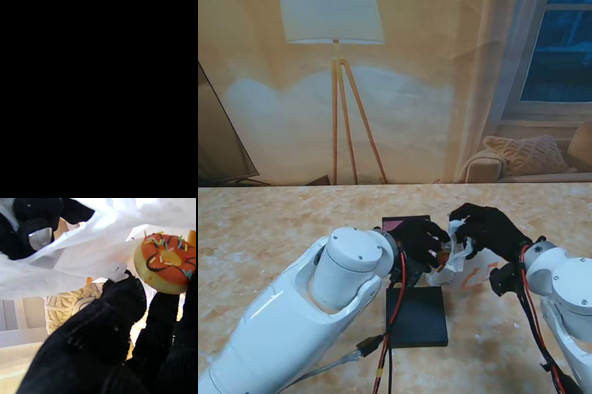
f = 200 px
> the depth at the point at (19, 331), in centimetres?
49.3
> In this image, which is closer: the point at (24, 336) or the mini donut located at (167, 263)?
mini donut located at (167, 263)
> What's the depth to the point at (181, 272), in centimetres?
10.5
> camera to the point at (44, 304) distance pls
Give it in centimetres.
56.4
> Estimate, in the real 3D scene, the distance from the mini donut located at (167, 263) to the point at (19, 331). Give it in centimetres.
45.2
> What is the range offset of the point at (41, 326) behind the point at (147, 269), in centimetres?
40.8
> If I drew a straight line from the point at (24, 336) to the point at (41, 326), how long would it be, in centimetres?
4.5
